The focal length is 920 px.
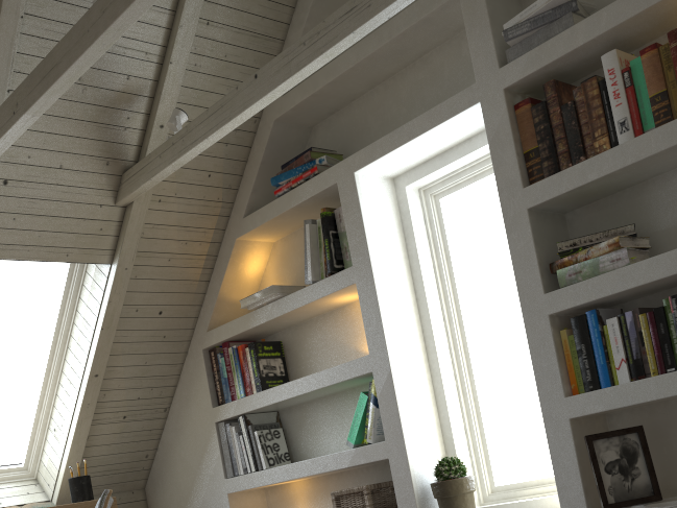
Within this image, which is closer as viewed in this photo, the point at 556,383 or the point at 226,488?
the point at 556,383

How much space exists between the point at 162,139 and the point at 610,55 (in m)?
1.67

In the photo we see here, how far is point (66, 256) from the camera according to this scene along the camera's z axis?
3.60 m

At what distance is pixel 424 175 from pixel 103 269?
4.39 ft

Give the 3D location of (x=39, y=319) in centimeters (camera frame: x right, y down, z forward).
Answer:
(-127, 28, 397)

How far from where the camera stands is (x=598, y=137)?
2.72 metres

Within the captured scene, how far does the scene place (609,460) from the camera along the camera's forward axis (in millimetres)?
2538

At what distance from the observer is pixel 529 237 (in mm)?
2836

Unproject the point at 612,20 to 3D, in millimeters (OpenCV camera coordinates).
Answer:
(763, -637, 2676)

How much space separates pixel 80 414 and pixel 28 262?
0.67 metres

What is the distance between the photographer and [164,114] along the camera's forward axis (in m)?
3.53

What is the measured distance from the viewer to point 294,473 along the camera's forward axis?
11.9 ft

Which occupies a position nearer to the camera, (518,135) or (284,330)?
(518,135)

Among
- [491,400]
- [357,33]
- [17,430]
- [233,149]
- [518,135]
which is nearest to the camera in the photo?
[357,33]

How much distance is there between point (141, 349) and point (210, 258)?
19.8 inches

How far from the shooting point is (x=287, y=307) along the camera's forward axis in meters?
3.69

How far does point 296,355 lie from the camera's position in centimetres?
395

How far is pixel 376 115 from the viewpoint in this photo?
3.65 meters

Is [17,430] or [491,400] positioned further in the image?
[17,430]

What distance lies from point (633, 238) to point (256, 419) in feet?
6.25

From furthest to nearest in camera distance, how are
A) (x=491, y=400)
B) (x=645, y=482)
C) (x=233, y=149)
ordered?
(x=233, y=149) > (x=491, y=400) > (x=645, y=482)

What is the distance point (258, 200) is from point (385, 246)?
74 centimetres

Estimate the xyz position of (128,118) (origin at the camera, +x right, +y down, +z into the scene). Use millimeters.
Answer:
(-751, -473, 3498)
